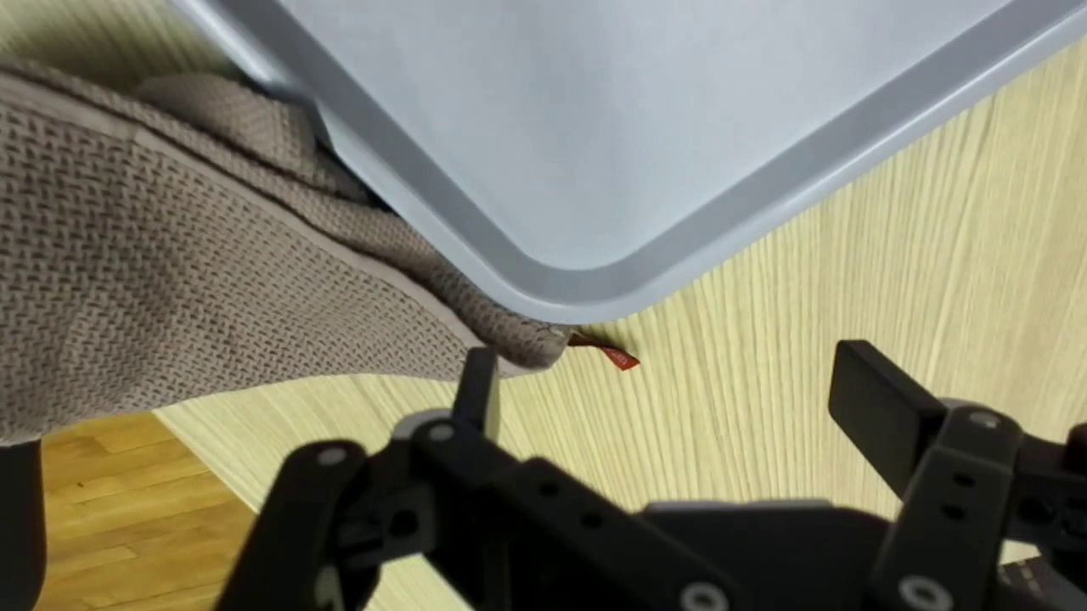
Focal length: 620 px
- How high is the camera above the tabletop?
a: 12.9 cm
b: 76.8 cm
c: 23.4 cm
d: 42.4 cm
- c
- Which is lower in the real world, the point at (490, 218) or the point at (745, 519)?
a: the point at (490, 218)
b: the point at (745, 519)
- a
